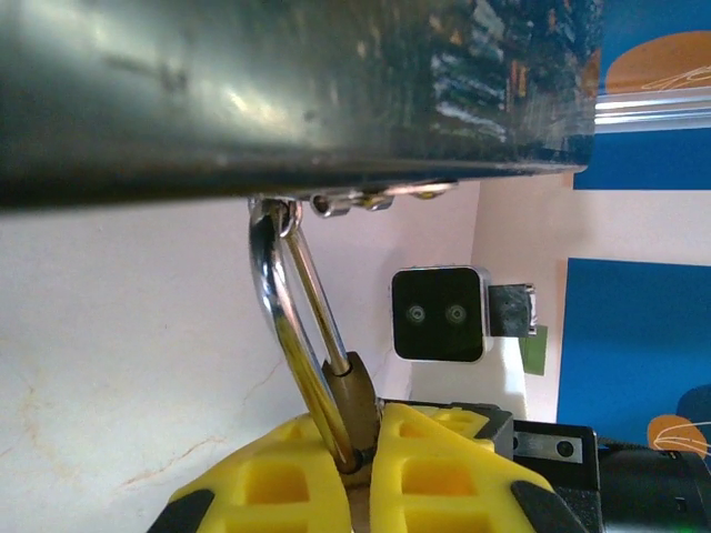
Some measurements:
Q1. depth of the spot at <141, 373>
In inches, please. Digits only.
A1. 5.2

Q2. depth of the spot at <612, 90>
In inches, please. Digits only.
A2. 25.2

Q3. depth of the spot at <384, 329>
In inches, please. Digits only.
A3. 12.7

Q4. depth of the spot at <283, 48>
In inches, please. Digits only.
A4. 1.4

Q5. depth of the spot at <618, 307>
In inches, please. Digits only.
A5. 23.6

